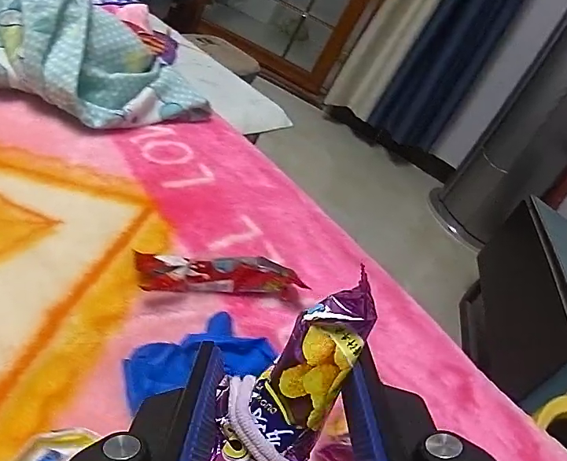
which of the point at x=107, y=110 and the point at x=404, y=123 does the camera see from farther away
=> point at x=404, y=123
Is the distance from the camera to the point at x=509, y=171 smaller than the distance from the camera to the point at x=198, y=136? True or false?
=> false
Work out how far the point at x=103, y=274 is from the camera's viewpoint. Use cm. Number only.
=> 26.3
